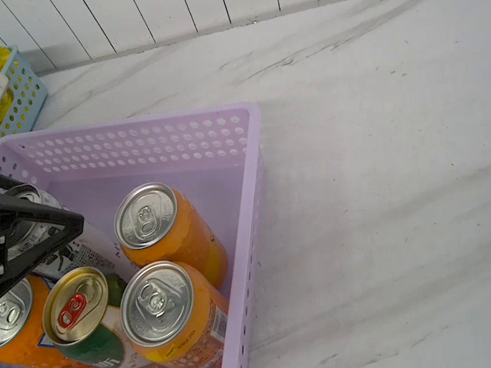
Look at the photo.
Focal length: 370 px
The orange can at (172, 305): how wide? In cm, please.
7.3 centimetres
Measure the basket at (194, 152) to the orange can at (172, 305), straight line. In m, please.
0.210 metres
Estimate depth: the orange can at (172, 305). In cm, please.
24.3 centimetres
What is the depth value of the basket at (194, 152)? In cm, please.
41.8 centimetres
